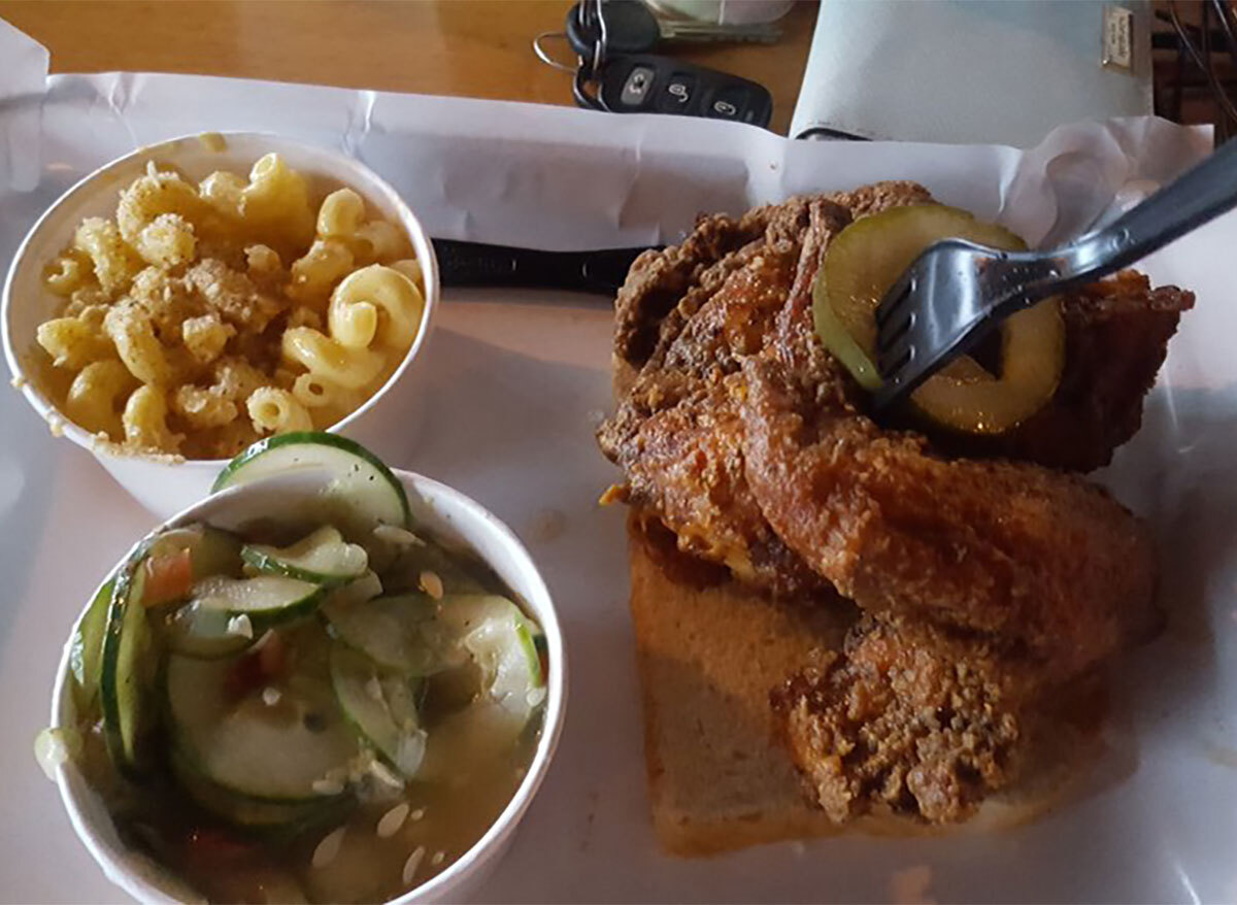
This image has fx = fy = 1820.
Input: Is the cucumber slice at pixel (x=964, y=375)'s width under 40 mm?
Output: no
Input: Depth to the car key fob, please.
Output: around 506 mm
